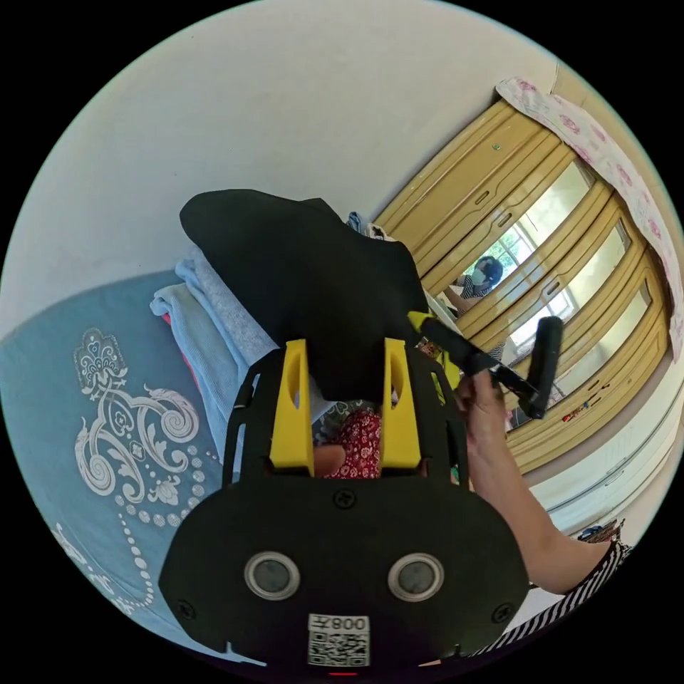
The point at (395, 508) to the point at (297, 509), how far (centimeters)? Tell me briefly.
Taking depth into account, the point at (395, 508) and the point at (297, 509) are 2.7 cm apart.

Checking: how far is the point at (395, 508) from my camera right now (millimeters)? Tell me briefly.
The estimated depth of the point at (395, 508) from the camera is 44 mm.

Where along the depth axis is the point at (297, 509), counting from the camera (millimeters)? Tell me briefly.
The range from the camera to the point at (297, 509) is 44 mm.

